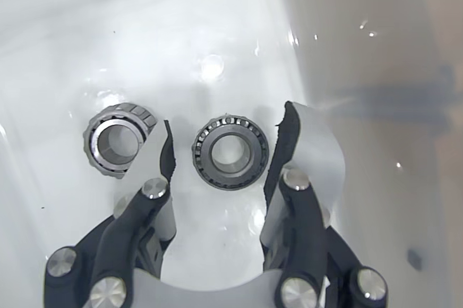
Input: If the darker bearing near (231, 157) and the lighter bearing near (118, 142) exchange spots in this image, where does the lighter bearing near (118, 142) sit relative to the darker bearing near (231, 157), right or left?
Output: right
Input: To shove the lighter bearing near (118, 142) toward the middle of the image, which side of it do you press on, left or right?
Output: left
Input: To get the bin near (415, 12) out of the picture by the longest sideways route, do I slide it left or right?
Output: left
